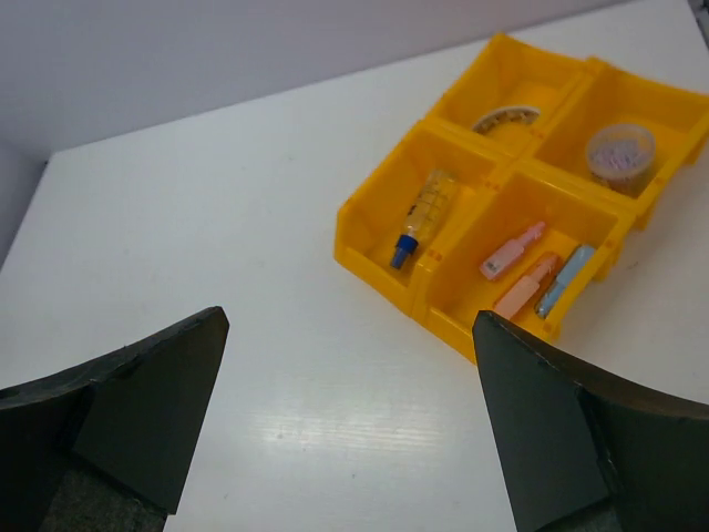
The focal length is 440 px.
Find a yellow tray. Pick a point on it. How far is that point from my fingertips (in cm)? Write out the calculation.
Where the fingertips would meet: at (347, 318), depth: about 14.9 cm
Yellow tray: at (523, 174), depth: about 40.6 cm
Ahead = object depth - fingertip depth = 40.6 - 14.9 = 25.7 cm
Right of the fingertips: about 15.5 cm
Down from the fingertips: about -10.2 cm
Total distance = sqrt(ahead^2 + right^2 + down^2) = sqrt(25.7^2 + 15.5^2 + (-10.2)^2) = 31.7 cm
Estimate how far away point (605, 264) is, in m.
0.365
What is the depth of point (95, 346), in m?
0.608
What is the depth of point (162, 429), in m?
0.105
